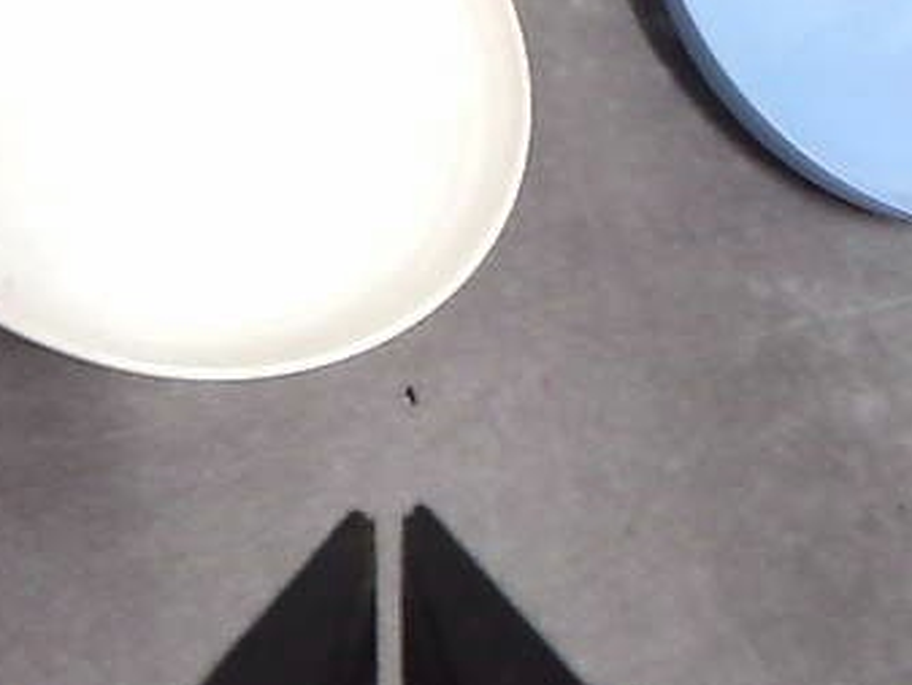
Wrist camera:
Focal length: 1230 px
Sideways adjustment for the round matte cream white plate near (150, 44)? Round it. 7cm left
